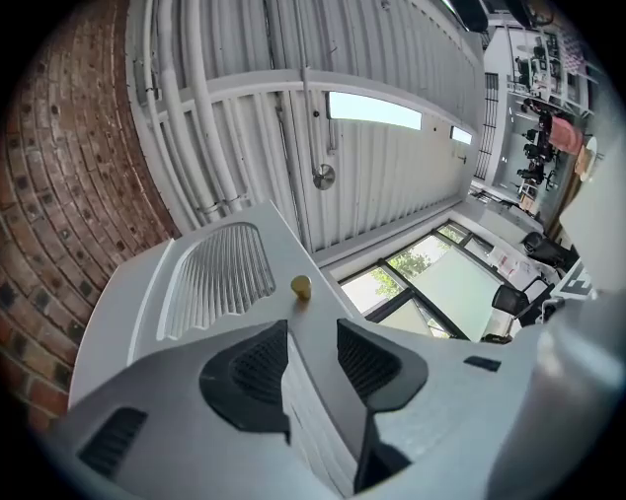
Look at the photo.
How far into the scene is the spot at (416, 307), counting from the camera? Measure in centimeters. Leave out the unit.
175.5

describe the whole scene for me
a gripper with two black fingers is up close to a white piece of furniture with a gold knob and a ridged panel. behind it there's a brick wall, a white corrugated ceiling with pipes, and some windows with greenery outside. the far side of the room is cluttered with shelves and equipment.

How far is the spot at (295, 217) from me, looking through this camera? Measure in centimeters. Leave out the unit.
164.7

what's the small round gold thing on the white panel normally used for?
pulling something open

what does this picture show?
a wide fisheye view from a gripper facing a white panel with a gold knob, in a room with a brick wall and big windows.

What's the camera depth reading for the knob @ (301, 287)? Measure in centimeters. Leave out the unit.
13.8

